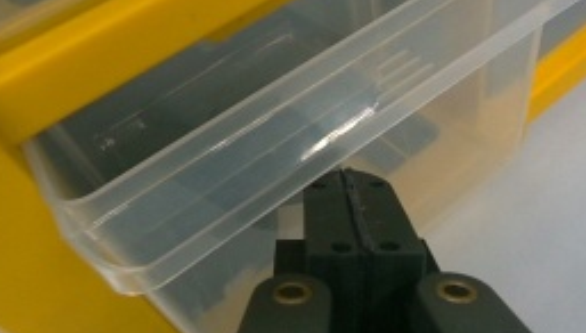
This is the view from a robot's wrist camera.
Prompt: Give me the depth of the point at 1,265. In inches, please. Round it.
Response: Approx. 3 in.

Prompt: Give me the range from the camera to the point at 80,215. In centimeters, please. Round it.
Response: Approx. 8 cm.

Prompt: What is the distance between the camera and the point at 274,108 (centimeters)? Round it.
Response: Approx. 9 cm.

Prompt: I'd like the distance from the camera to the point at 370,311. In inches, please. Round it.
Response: Approx. 3 in.

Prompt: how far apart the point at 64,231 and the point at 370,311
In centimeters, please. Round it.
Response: Approx. 5 cm.

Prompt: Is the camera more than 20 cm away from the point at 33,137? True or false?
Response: False.

